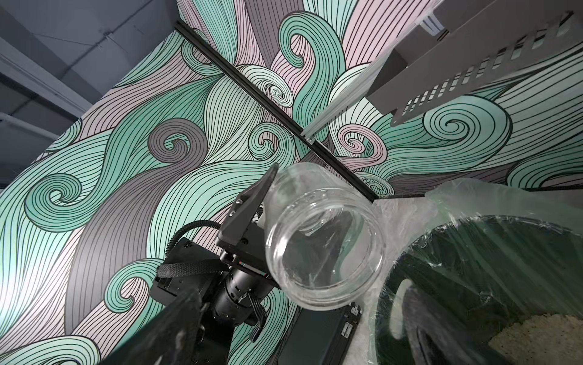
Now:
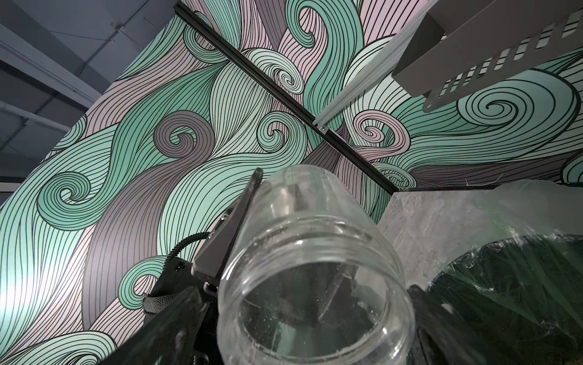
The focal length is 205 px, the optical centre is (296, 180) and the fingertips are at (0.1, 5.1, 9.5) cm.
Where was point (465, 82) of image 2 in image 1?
[419, 105]
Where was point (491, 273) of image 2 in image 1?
[439, 251]
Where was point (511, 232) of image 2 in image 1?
[450, 217]
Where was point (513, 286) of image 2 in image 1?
[456, 262]
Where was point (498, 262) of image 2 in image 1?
[444, 242]
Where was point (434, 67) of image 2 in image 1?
[398, 91]
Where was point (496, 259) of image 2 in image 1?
[442, 240]
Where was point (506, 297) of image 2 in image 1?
[452, 271]
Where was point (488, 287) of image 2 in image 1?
[438, 263]
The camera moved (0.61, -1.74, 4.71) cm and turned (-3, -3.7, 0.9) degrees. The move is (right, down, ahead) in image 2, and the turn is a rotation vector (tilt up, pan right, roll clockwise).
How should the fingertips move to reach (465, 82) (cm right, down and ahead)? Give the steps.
Match in image 1: (419, 105)
Lens distortion: small
Corrected for the turn = (419, 105) rotated by (3, 3.7, -0.9) degrees = (439, 87)
Parallax in x = 439 - 465 = -26 px
Pixels from centre = 439 - 296 = 143 px
Depth = (focal length * move right - pixels from centre * move ahead) / parallax = (205 * 0.61 - 143 * 4.71) / (-26) = (125.05 - 673.53) / (-26) = -548.48 / (-26) = 21.1 cm
Right of the camera ~ 17.4 cm
Down from the camera ~ -9.4 cm
Offset = (right, down, depth) - fingertips = (17.4, -9.4, 21.1) - (0.1, 5.1, 9.5) = (17.3, -14.5, 11.6) cm
Would the fingertips close on that exact spot? no
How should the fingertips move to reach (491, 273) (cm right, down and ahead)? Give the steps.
Match in image 1: (439, 251)
Lens distortion: small
Corrected for the turn = (439, 251) rotated by (3, 3.7, -0.9) degrees = (458, 240)
Parallax in x = 458 - 491 = -33 px
Pixels from centre = 458 - 296 = 162 px
Depth = (focal length * move right - pixels from centre * move ahead) / parallax = (205 * 0.61 - 162 * 4.71) / (-33) = (125.05 - 763.02) / (-33) = -637.97 / (-33) = 19.3 cm
Right of the camera ~ 18.4 cm
Down from the camera ~ 8.2 cm
Offset = (right, down, depth) - fingertips = (18.4, 8.2, 19.3) - (0.1, 5.1, 9.5) = (18.3, 3.1, 9.8) cm
Would the fingertips close on that exact spot? no
